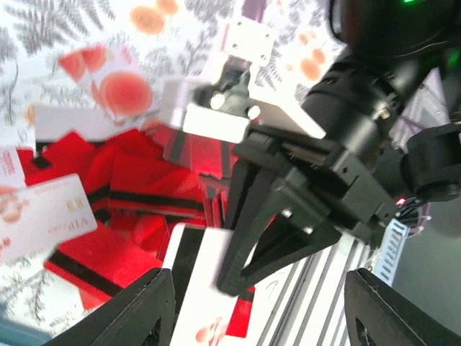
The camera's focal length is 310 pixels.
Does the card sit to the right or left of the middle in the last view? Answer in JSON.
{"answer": "left"}
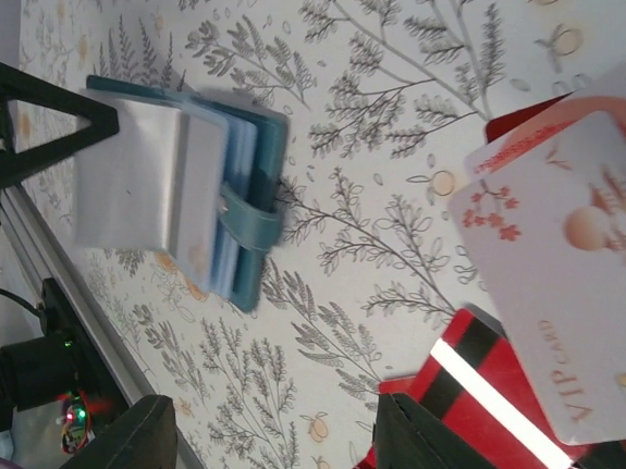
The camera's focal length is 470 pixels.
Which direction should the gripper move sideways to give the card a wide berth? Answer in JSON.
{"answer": "left"}
